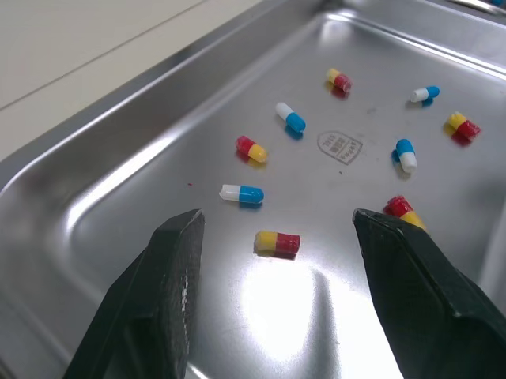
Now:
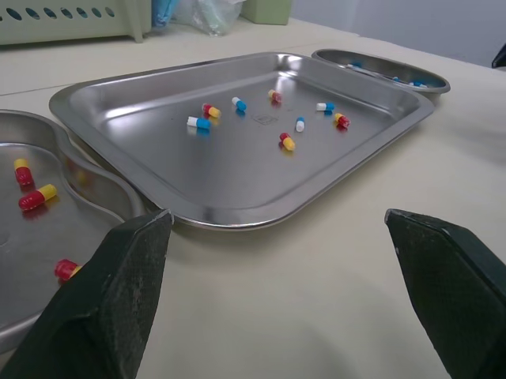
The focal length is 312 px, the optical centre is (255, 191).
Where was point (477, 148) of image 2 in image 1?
out of view
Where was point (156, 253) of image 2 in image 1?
on the gripper
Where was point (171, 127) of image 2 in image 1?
[195, 211]
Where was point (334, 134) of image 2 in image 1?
[461, 164]
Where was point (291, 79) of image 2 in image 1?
[347, 24]
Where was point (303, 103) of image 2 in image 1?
[385, 86]
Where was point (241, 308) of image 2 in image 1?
out of view
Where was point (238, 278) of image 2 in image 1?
out of view
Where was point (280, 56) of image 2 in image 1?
out of view
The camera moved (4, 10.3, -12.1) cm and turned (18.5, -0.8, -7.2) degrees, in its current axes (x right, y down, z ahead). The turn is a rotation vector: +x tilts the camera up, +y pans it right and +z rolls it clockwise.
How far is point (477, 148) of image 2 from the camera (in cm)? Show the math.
Same point in image 1: out of view, so can't triangulate
Depth: about 29.0 cm
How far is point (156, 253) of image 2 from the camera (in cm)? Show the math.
Same point in image 1: it moves with the camera, so can't triangulate
Depth: about 8.8 cm
